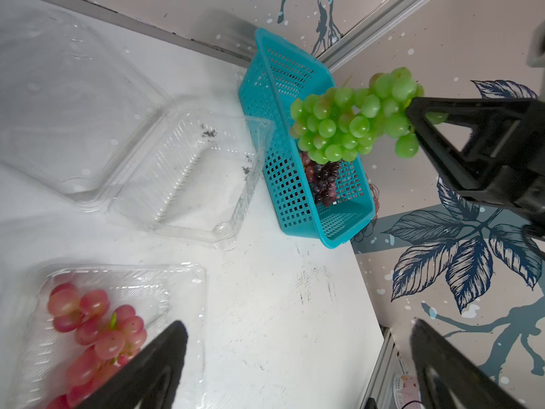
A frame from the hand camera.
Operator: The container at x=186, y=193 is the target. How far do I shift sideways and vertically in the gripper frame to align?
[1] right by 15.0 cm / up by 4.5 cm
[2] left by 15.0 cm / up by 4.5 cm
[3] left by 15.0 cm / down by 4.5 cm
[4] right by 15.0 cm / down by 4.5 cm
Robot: 3
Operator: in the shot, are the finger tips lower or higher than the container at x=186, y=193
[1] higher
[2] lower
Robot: 2
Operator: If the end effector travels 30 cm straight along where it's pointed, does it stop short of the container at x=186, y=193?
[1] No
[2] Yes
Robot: 1
